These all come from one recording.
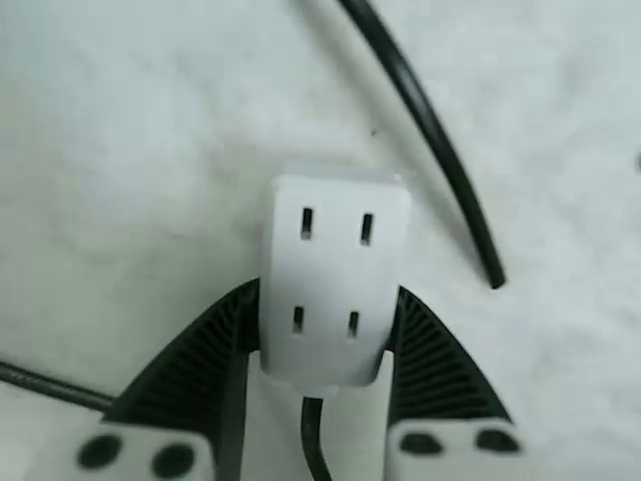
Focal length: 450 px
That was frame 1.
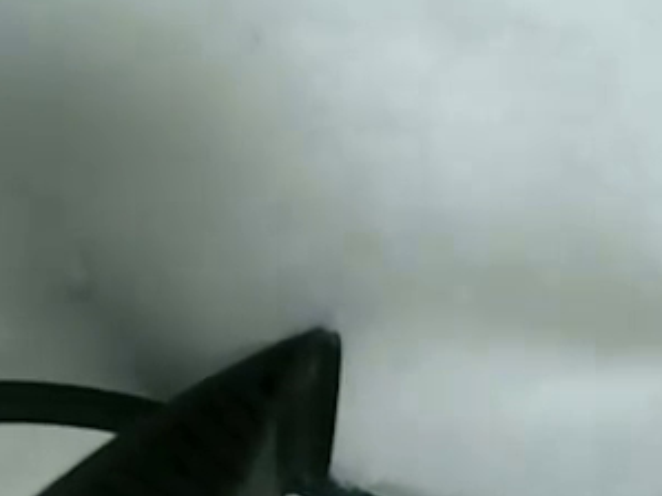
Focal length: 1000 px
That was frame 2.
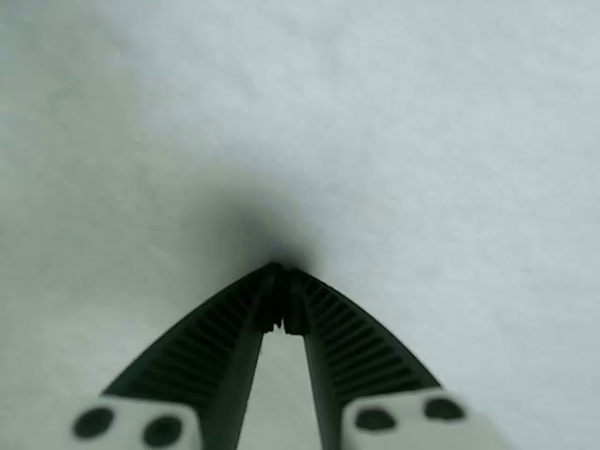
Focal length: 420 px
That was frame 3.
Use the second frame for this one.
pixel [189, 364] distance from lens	4.6 in
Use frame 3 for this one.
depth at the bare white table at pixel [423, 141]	4.8 in
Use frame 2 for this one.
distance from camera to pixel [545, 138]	3.7 in
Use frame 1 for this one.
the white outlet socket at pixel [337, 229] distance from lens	4.2 in
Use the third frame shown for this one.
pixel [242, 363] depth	3.9 in
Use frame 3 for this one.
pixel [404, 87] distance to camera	4.5 in
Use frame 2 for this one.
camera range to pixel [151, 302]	4.3 in
